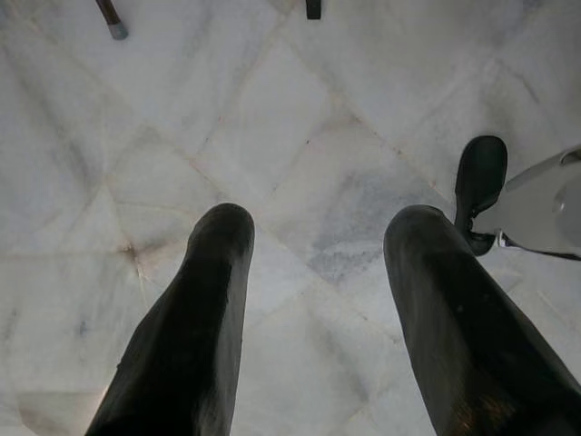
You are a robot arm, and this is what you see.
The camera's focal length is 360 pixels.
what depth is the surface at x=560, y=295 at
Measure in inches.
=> Around 23.0 in.
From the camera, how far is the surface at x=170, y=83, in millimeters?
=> The surface at x=170, y=83 sits about 604 mm away.
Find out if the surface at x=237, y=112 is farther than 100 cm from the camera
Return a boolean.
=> false
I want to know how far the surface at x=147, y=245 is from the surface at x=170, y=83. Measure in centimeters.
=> About 29.1 cm, straight-line.
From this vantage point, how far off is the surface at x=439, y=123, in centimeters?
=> The surface at x=439, y=123 sits about 55.9 cm away.
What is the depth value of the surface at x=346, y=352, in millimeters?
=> The camera is 664 mm from the surface at x=346, y=352.
